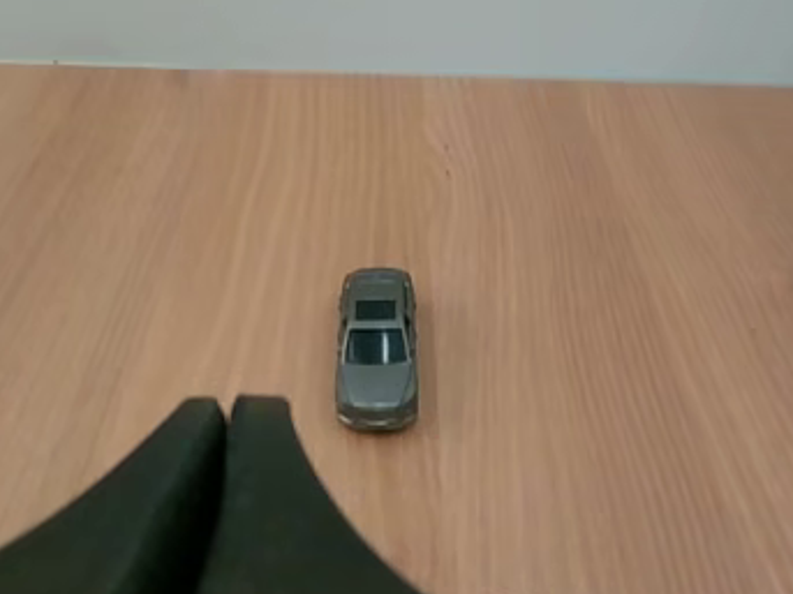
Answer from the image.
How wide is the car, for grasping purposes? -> 1.0in
